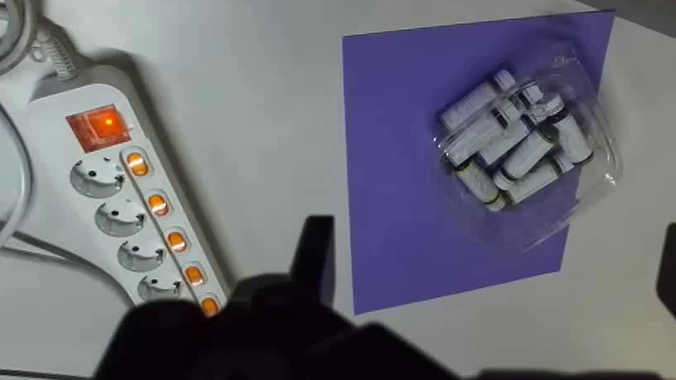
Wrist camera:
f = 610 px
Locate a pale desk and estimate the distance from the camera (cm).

<251, 79>, 50.8 cm

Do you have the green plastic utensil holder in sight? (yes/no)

No.

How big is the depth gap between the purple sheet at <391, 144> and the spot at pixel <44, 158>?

10.1 cm.

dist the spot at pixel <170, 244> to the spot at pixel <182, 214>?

3.2 cm.

